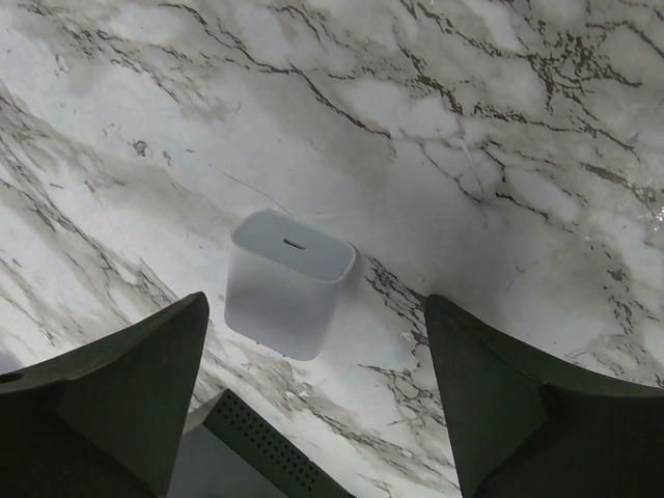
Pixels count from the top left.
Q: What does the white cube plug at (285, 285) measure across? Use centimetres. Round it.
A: 4 centimetres.
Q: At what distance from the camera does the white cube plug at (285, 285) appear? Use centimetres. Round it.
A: 14 centimetres.
